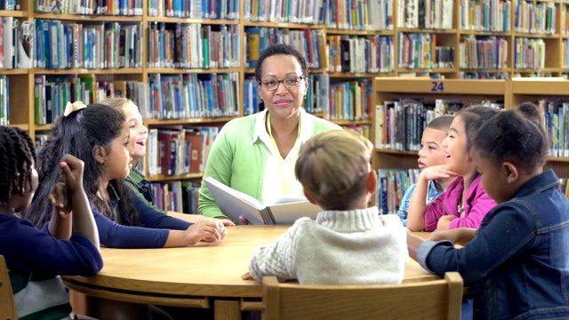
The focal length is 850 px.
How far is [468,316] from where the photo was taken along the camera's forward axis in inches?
102

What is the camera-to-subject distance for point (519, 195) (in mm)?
2037

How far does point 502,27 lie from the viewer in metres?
8.35

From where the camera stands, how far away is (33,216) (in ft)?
8.03

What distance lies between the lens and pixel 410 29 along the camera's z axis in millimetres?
7277

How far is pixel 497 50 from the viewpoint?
27.0 ft

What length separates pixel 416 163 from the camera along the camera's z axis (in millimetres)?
5164

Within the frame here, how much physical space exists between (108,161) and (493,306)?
118 centimetres

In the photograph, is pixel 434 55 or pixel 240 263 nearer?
pixel 240 263

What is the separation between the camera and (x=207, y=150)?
5.73 meters

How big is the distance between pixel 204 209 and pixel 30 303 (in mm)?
1370

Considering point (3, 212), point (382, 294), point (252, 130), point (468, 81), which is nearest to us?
point (382, 294)

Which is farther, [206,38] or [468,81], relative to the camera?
[206,38]

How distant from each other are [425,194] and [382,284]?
3.36 ft

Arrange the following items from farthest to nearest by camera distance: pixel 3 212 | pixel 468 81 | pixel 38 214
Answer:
pixel 468 81, pixel 38 214, pixel 3 212

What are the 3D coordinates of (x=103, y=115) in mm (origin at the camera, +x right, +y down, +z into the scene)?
(-538, -134, 2531)

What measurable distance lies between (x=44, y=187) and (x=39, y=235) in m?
0.50

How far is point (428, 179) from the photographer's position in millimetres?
2791

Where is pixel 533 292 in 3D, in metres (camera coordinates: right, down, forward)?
(0.59, 0.31, 2.00)

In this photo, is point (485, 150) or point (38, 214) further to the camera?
point (38, 214)

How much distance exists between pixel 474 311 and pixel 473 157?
0.39 metres

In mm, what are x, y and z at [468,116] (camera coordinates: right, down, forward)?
(593, -139, 2734)

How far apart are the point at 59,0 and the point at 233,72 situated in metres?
1.45
